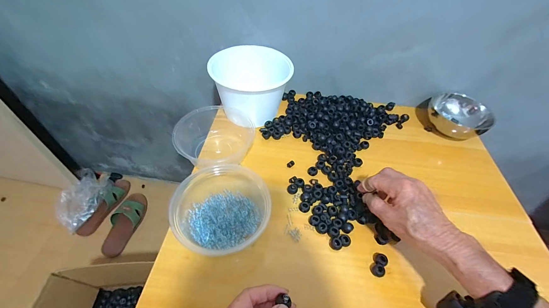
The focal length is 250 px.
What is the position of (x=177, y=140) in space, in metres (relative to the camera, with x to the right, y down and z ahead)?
(-0.173, -0.025, 0.443)

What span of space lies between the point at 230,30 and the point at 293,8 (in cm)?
14.0

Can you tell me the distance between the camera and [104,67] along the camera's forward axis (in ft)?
2.074

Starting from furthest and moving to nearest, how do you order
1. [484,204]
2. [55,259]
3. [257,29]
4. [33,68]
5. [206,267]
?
[55,259], [33,68], [257,29], [484,204], [206,267]

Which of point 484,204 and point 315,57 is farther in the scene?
point 315,57

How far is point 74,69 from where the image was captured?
652 mm

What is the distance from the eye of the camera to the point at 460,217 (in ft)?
1.413

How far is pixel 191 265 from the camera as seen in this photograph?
1.150 feet

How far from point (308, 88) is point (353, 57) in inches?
4.86

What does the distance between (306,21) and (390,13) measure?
160 mm

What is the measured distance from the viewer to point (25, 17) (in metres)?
0.553

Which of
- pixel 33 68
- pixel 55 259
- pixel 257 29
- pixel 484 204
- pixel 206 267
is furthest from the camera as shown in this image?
pixel 55 259

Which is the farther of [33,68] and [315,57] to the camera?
[33,68]

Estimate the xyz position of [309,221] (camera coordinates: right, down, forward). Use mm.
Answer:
(57, 109, 403)

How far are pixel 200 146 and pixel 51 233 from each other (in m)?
0.781

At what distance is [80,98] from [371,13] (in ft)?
2.632

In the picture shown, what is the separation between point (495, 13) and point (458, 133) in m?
0.229

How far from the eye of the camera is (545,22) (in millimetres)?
455

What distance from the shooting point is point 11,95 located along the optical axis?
2.430 ft

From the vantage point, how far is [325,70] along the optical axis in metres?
0.584

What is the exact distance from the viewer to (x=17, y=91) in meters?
0.736

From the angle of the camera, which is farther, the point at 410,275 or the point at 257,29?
the point at 257,29

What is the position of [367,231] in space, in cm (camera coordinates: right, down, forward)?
(14.9, 12.4, 39.8)
